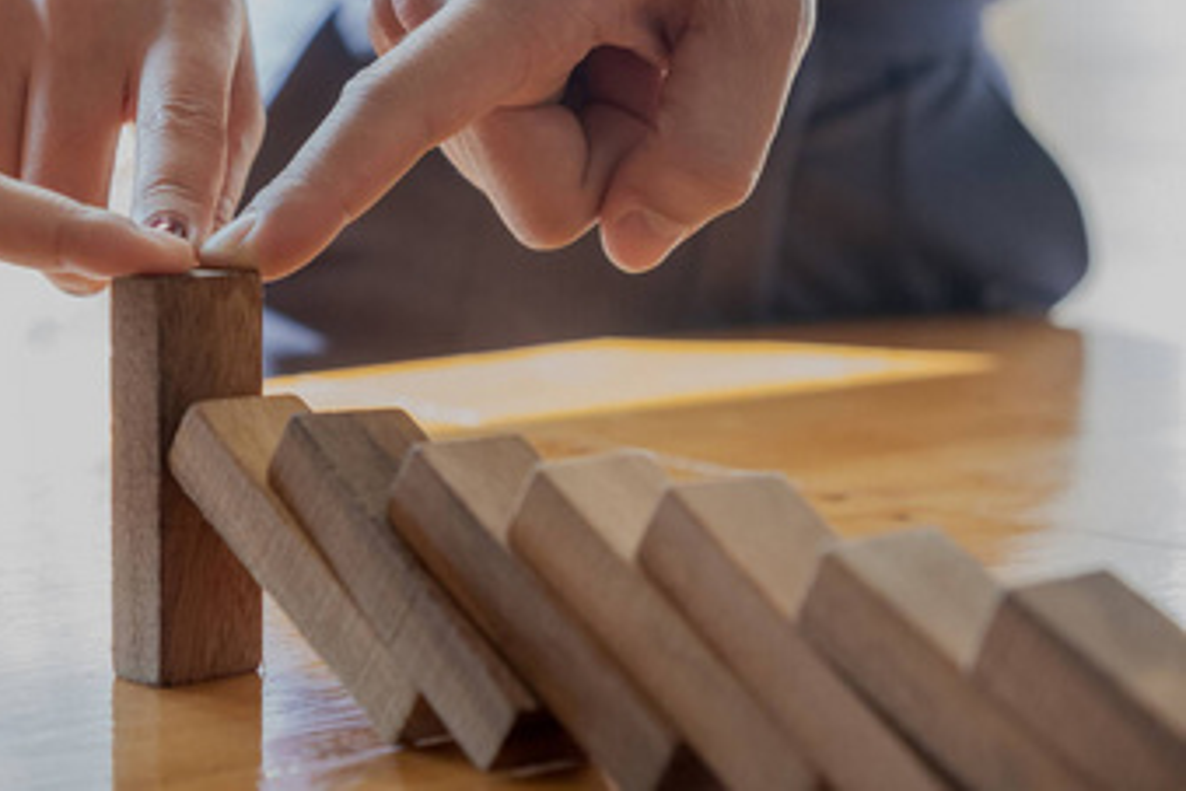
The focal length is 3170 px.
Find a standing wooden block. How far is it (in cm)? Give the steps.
Pixel: (148, 505)
Edge pixels: (176, 684), (183, 274)
Apparent size = sqrt((183 - 176)^2 + (684 - 274)^2) = 410 px
Real size ≈ 7.5 cm
Depth = focal length * real size / apparent size = 3170 * 7.5 / 410 = 58.0 cm
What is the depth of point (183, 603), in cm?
58.3
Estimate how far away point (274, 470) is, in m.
0.56
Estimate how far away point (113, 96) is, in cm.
72.8
